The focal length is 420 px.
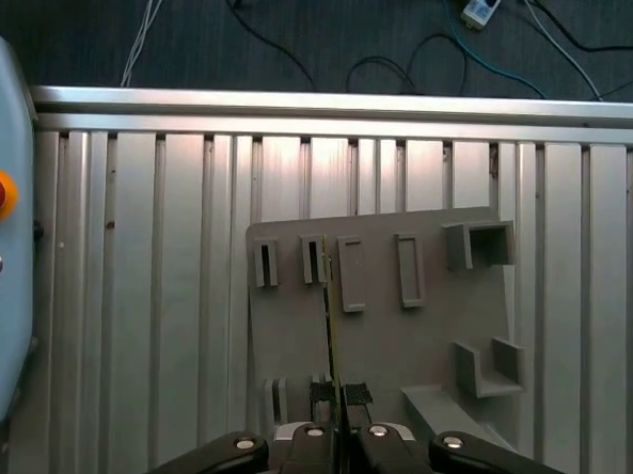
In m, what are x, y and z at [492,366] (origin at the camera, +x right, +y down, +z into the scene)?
(0.141, 0.104, 0.337)

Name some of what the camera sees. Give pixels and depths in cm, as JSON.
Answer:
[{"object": "grey plastic holder tray", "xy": [398, 352], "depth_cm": 33.9}]

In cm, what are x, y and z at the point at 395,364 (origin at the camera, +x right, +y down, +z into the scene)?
(6.3, 10.2, 33.9)

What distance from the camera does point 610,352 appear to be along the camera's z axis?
353 mm

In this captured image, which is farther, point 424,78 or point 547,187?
point 424,78

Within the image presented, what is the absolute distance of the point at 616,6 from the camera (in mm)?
1263

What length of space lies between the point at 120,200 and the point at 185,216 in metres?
0.055

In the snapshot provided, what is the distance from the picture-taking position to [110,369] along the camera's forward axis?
33.7cm

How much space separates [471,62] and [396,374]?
3.768 feet

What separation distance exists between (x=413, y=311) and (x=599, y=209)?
0.599ft

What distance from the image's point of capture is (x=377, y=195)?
35.3 cm

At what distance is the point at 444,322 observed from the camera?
34.2 cm

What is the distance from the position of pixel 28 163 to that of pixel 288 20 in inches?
42.20

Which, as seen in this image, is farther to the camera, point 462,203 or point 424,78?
point 424,78

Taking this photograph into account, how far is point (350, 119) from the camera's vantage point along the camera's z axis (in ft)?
1.161

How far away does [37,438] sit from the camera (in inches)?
13.08

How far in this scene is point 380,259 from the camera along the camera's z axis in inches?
13.42

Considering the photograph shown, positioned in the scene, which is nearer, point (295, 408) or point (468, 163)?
point (295, 408)
